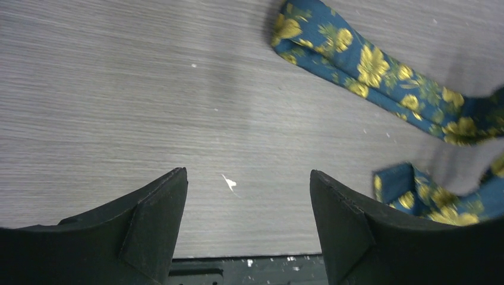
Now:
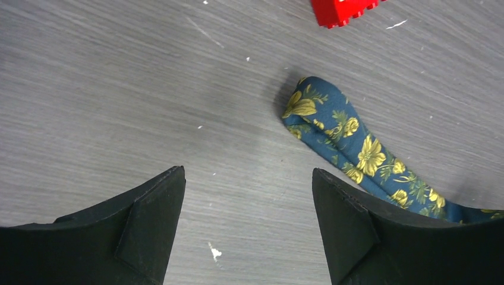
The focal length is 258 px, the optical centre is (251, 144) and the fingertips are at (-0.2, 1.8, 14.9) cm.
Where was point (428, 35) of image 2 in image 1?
out of view
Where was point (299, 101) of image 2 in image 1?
[282, 24]
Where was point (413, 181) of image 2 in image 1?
[423, 85]
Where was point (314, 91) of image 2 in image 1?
[295, 9]
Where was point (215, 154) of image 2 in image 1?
[213, 90]
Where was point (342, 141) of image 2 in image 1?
[337, 56]
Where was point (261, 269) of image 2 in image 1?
[275, 194]
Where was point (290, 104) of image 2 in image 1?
[274, 28]
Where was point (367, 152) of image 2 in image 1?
[368, 64]
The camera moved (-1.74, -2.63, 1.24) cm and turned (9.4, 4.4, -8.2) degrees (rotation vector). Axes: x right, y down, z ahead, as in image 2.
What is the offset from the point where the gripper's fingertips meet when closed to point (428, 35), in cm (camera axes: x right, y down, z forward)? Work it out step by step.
Match in image 1: out of view, so can't triangulate
Estimated depth ≈ 26.9 cm
Right of the camera ≈ 18.7 cm
Down from the camera ≈ -11.6 cm
Offset = (right, down, depth) - fingertips = (18.7, -11.6, 26.9) - (-0.2, 1.8, 14.9) = (18.9, -13.4, 12.0) cm
Between the fingers? no
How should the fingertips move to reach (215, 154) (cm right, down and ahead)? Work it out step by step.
Match in image 1: (213, 90)
Lens distortion: small
Without the rotation = (213, 90) rotated by (-9.4, -4.4, 8.2) degrees = (199, 126)
Disparity in y = 126 - 154 = -28 px
Pixels from centre = 126 - 144 = -18 px
Depth = (focal length × move down - pixels from centre × move ahead) / disparity = (258 × (-2.63) - (-18) × 1.24) / (-28) = (-678.54 - (-22.32)) / (-28) = -656.22 / (-28) = 23.4 cm
Right of the camera = (x - centre x) × depth / focal length = (215 - 251) × 23.4 / 258 = -3.3 cm
Down from the camera = (y - centre y) × depth / focal length = (154 - 144) × 23.4 / 258 = 0.9 cm
Offset = (right, down, depth) - fingertips = (-3.3, 0.9, 23.4) - (-0.2, 1.8, 14.9) = (-3.1, -0.9, 8.5) cm
Between the fingers? no
